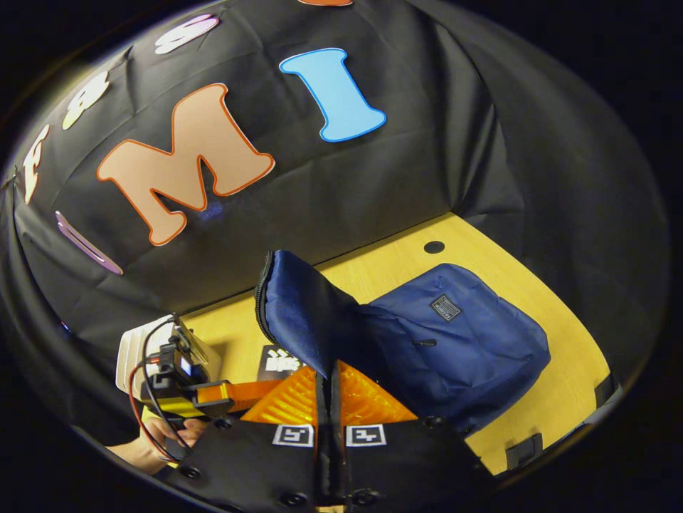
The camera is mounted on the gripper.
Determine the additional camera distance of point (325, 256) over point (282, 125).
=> about 19.6cm
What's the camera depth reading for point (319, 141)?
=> about 37.2cm
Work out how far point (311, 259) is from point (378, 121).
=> about 37.4cm
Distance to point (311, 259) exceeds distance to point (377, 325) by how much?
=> about 21.7cm
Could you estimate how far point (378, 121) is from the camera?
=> about 36.6cm
